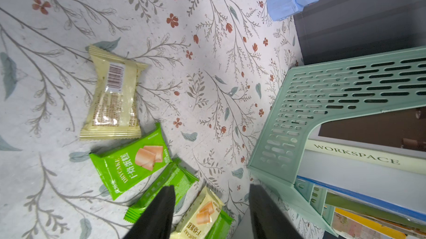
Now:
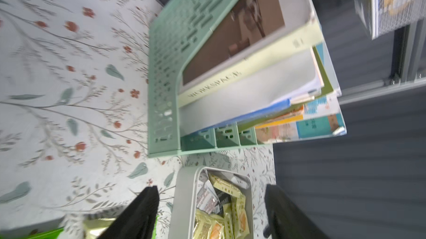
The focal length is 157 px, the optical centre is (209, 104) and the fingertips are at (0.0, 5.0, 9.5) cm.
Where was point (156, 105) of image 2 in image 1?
[273, 131]
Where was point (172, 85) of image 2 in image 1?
[303, 127]
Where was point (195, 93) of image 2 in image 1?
[324, 147]
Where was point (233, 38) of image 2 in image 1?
[415, 134]
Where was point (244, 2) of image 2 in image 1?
out of view
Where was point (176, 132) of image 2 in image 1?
[294, 168]
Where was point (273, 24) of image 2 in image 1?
out of view
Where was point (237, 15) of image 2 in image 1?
[425, 116]
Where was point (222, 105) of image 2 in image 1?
[341, 172]
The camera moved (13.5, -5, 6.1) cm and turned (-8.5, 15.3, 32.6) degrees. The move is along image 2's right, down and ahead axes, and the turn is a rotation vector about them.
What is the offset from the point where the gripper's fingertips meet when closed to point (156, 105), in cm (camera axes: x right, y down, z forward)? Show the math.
Same point in image 1: (273, 131)
Lens distortion: small
Corrected for the turn = (273, 131) rotated by (8.5, -15.3, -32.6) degrees = (228, 83)
Disparity in x = 228 - 156 = 72 px
Pixels from centre = 228 - 209 = 19 px
Depth = (focal length * move right - pixels from centre * move ahead) / disparity = (157 * 13.5 - 19 * 6.1) / 72 = (2119.5 - 115.9) / 72 = 2003.6 / 72 = 27.8 cm
Right of the camera = (x - centre x) * depth / focal length = (156 - 209) * 27.8 / 157 = -9.4 cm
Down from the camera = (y - centre y) * depth / focal length = (105 - 104) * 27.8 / 157 = 0.2 cm
Offset = (right, down, depth) - fingertips = (-9.4, 0.2, 27.8) - (0.0, 5.0, 9.5) = (-9.4, -4.8, 18.3) cm
Between the fingers? no
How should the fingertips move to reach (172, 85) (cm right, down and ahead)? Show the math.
Same point in image 1: (303, 127)
Lens distortion: small
Corrected for the turn = (303, 127) rotated by (8.5, -15.3, -32.6) degrees = (247, 66)
Disparity in x = 247 - 172 = 75 px
Pixels from centre = 247 - 209 = 38 px
Depth = (focal length * move right - pixels from centre * move ahead) / disparity = (157 * 13.5 - 38 * 6.1) / 75 = (2119.5 - 231.8) / 75 = 1887.7 / 75 = 25.2 cm
Right of the camera = (x - centre x) * depth / focal length = (172 - 209) * 25.2 / 157 = -5.9 cm
Down from the camera = (y - centre y) * depth / focal length = (85 - 104) * 25.2 / 157 = -3.0 cm
Offset = (right, down, depth) - fingertips = (-5.9, -3.0, 25.2) - (0.0, 5.0, 9.5) = (-5.9, -8.0, 15.7) cm
Between the fingers? no
